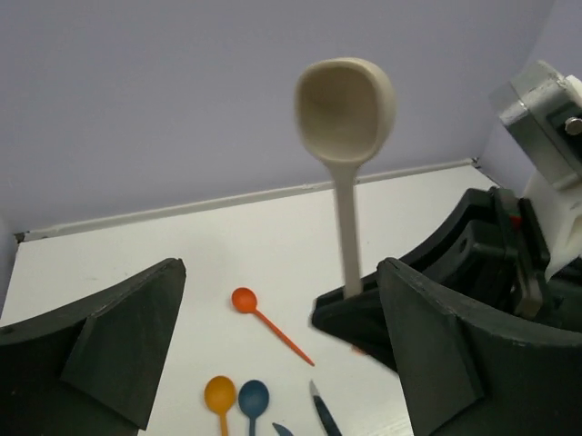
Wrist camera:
Operator: Does the end effector have to travel left to line up with the blue spoon at 253,394?
Robot: Yes.
Operator: Should the end effector go left or right so it's aligned with the orange spoon at 219,391? Reply in plain English.
Robot: With the gripper as reference, the orange spoon at 219,391 sits to the left.
Operator: how far do the fingers have to go forward to get to the orange spoon at 219,391
Report lengths in cm. Reply in plain English.
Robot: The fingertips would come level with the orange spoon at 219,391 after a forward move of 4.3 cm.
Operator: fingertips to the blue spoon at 253,394, forward component along the gripper's axis only, in cm? Reply in plain English.
Robot: Counting only the direction the gripper points, the blue spoon at 253,394 is ahead of the jaw tips by 3.9 cm.
